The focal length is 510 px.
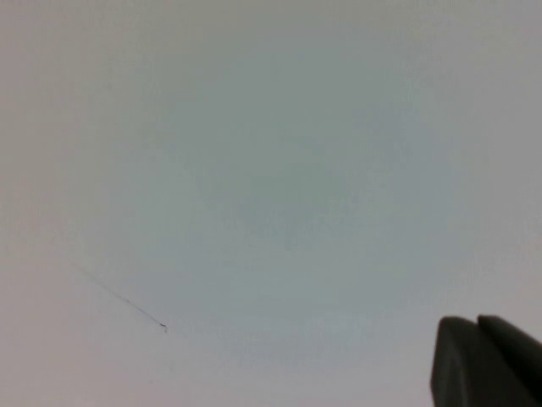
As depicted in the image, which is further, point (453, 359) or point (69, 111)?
point (69, 111)

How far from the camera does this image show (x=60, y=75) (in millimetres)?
339

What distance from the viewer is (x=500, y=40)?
317mm

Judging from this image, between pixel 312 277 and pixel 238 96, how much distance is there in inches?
5.10

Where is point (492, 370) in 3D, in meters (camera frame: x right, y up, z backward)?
(0.038, -0.027, -0.089)

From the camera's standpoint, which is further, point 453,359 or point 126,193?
point 126,193

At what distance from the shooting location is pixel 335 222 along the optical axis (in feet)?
1.110

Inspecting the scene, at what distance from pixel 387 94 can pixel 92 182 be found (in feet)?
0.662

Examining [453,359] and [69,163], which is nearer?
[453,359]

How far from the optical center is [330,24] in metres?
0.324

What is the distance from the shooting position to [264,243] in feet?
1.131

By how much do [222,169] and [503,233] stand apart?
18.6 cm

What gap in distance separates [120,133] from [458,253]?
0.235 m

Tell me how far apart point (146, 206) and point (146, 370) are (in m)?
0.121

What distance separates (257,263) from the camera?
348 mm

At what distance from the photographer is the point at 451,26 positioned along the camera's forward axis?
1.044ft

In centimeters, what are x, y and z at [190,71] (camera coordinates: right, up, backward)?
(-5.1, 9.2, -33.2)

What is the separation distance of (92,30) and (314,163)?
166 mm

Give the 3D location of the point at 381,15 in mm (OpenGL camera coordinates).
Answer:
(69, 123, -321)

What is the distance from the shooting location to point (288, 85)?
1.079ft

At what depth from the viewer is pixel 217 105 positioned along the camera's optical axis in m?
0.333
